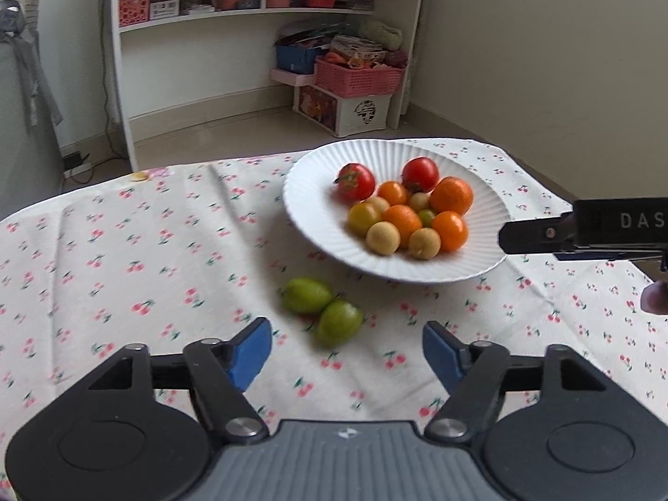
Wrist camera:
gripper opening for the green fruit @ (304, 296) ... 3 centimetres.
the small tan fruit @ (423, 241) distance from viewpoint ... 27 centimetres.
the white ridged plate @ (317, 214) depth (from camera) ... 29 centimetres.
